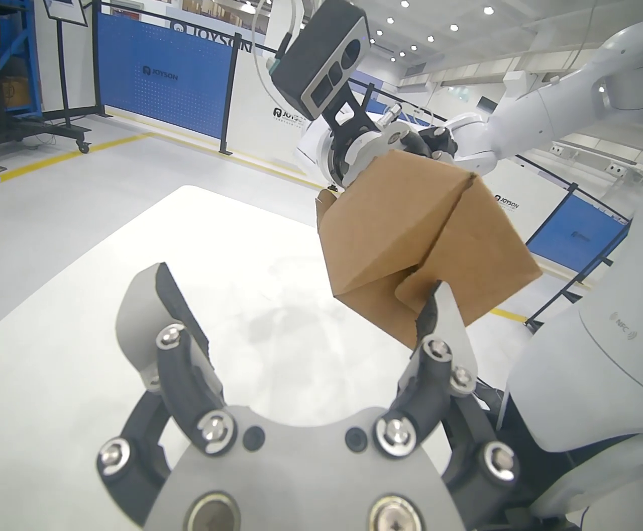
1. Tell me the distance from the viewpoint to point (236, 394). Round it.
~0.3 meters
2. Looking at this photo, would you say point (413, 389) is nearer to the camera than point (191, 118)?
Yes
3. Where along the depth axis is point (454, 40), counting from the camera? Round it.
~4.3 meters
4. Need to know how much deeper point (440, 81) is than point (554, 176). Round it.
~1.8 meters
5. How far into the scene is point (82, 140), counting from the camera? Round it.
~1.8 meters
